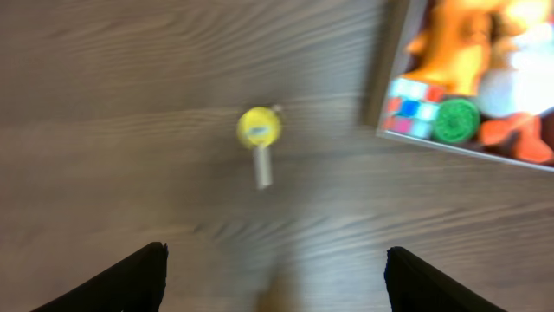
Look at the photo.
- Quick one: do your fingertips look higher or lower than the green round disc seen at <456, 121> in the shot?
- lower
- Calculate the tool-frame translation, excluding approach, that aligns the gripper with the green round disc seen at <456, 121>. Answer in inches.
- right: 8.1 inches, then down: 1.3 inches
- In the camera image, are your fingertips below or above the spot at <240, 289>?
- above
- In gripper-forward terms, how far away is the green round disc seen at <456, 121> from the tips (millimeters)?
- 235 millimeters
